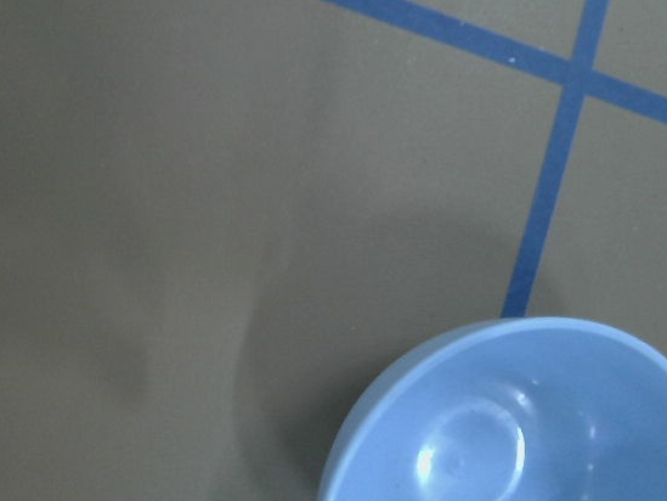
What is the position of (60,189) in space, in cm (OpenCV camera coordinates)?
(-9.0, -2.0, 18.5)

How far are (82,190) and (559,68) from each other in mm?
180

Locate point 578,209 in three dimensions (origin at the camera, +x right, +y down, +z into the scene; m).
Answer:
(0.097, -0.016, 0.225)

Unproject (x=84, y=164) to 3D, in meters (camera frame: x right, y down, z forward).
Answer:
(-0.082, -0.028, 0.186)

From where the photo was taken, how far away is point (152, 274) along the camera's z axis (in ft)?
0.63

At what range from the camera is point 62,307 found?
0.618 feet

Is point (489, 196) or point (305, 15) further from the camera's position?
point (489, 196)

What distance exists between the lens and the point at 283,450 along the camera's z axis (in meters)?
0.21

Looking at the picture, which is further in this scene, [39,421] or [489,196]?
[489,196]

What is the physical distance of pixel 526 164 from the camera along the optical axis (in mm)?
218

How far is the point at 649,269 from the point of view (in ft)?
0.77

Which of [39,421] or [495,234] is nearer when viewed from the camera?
[39,421]

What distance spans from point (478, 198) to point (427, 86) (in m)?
0.05

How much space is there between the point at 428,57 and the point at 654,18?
9.7 centimetres

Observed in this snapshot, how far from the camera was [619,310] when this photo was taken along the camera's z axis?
23.2 cm

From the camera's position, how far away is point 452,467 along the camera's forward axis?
0.20 meters

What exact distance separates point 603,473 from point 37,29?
0.24 m

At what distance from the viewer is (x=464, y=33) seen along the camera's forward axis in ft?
0.68

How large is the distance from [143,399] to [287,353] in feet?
0.17

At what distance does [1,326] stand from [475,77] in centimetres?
18.7

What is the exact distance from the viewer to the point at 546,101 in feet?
0.71
